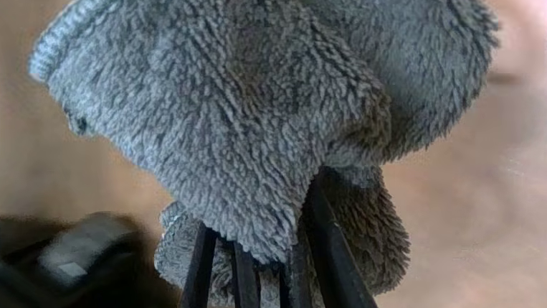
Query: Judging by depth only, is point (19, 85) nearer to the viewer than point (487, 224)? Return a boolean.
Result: false
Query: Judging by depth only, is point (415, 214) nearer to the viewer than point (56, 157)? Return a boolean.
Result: true
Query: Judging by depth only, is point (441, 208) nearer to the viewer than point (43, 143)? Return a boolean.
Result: true
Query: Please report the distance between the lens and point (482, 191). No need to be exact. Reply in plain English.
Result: Its depth is about 40 centimetres.
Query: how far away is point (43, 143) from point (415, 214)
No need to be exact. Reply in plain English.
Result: approx 51 centimetres
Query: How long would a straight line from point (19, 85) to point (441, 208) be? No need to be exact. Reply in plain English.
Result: I'd say 54 centimetres.
